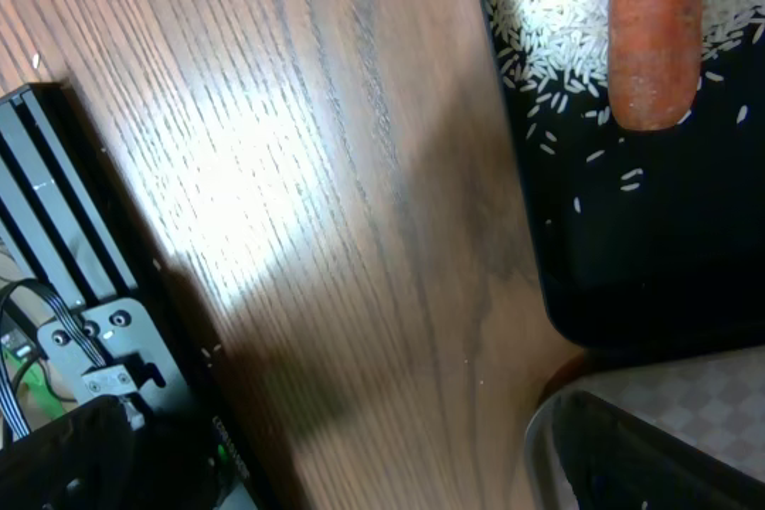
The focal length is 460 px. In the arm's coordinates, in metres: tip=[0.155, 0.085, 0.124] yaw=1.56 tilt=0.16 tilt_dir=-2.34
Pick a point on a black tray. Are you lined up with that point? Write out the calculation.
Black tray: at (663, 275)
Spot straight below the gripper: (368, 229)
Gap right in the image ≈ 0.135 m
Gap up in the image ≈ -0.014 m
Image right, in the arm's axes = (cos(yaw), sin(yaw)) = (cos(1.56), sin(1.56)) = (0.011, 1.000)
Image up, in the arm's axes = (-sin(yaw), cos(yaw)) = (-1.000, 0.011)
Move = gap right × image right + gap up × image up = 0.135 × (0.011, 1.000) + (-0.014) × (-1.000, 0.011) = (0.015, 0.135) m
Target = tip + move = (0.155, 0.085) + (0.015, 0.135) = (0.170, 0.220) m
Length of the move = √(0.015² + 0.135²) = 0.136 m
Lined up (within 0.02 m)? 0.136 ≥ 0.02, so no
